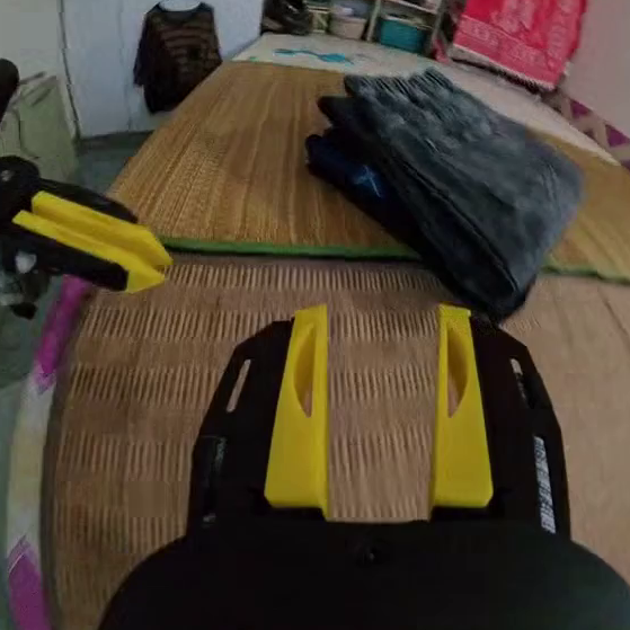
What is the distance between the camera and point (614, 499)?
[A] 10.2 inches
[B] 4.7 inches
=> A
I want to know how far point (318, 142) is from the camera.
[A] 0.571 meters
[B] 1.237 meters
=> A
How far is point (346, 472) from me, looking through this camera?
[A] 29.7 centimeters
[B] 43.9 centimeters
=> A
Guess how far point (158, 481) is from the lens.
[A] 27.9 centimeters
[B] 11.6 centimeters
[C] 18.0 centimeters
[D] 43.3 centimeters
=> A
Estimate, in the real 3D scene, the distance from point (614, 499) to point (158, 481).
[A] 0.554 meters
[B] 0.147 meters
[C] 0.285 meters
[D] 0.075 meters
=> A
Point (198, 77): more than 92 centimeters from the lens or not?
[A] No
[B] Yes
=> B
